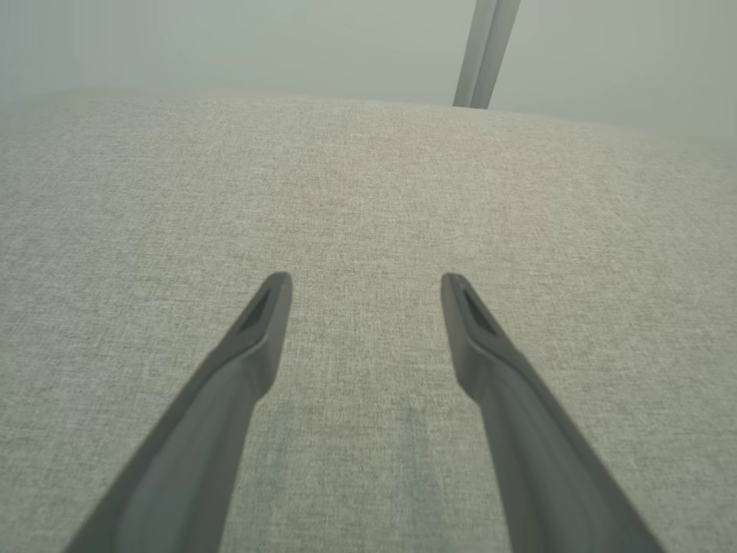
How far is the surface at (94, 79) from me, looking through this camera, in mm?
about 587 millimeters
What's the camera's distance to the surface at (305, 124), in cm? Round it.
about 28 centimeters
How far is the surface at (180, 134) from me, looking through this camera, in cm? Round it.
about 26 centimeters
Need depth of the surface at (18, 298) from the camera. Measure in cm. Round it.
about 15 centimeters
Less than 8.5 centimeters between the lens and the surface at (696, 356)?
no
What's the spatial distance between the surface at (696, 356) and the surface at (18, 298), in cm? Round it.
about 29 centimeters
